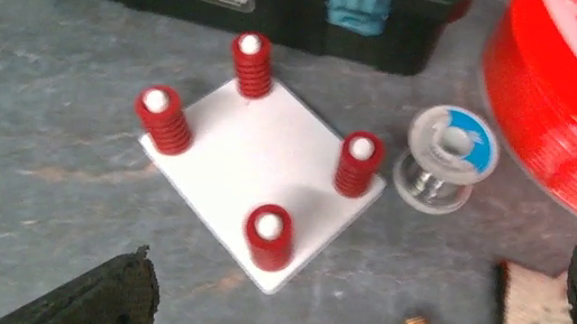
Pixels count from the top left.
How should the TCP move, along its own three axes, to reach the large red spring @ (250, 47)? Shift 7.7 centimetres left, 2.5 centimetres down and 24.4 centimetres forward.
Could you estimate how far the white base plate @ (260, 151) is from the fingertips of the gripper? Roughly 26.0 centimetres.
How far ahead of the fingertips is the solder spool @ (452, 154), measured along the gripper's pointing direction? I'd say 19.9 centimetres.
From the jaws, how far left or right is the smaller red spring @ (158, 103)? Estimate: 13.0 centimetres left.
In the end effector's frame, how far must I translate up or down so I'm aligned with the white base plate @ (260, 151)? Shift 10.5 centimetres down.
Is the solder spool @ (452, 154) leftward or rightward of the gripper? Should be right.
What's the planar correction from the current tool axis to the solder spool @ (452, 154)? Aligning the claw with the solder spool @ (452, 154) in gripper coordinates takes 7.2 centimetres right and 8.9 centimetres down.
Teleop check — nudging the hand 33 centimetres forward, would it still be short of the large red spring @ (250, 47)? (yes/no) no
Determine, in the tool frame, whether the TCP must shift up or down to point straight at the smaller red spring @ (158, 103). It's down in the gripper's frame.
